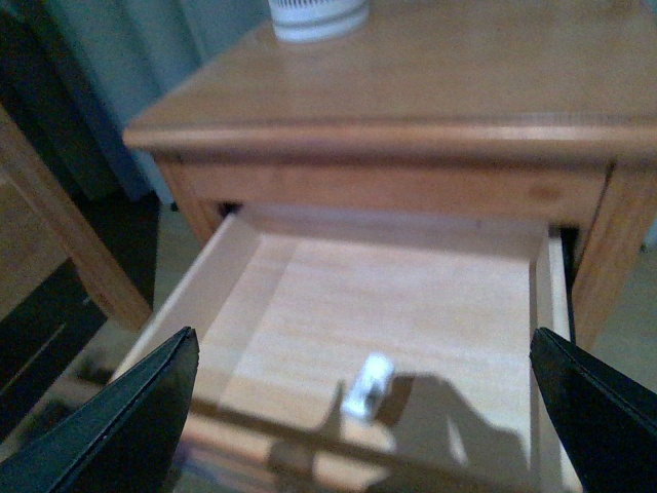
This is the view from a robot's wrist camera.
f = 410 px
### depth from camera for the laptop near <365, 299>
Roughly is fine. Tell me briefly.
The camera can't see the laptop from here.

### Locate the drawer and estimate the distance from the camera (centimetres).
<390, 289>, 42 centimeters

